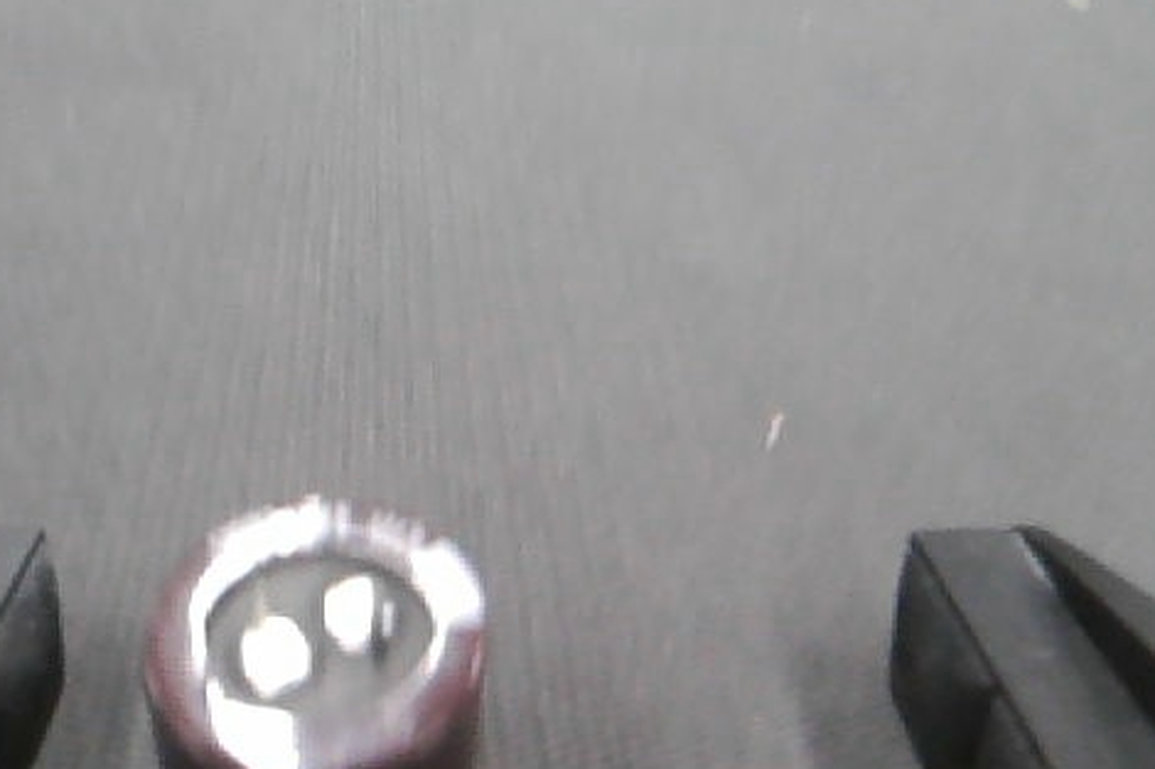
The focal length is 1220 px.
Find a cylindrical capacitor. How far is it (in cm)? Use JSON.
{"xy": [318, 635], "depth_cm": 9.9}
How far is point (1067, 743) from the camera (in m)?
0.083
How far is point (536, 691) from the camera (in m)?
0.158
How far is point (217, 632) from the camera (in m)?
0.097
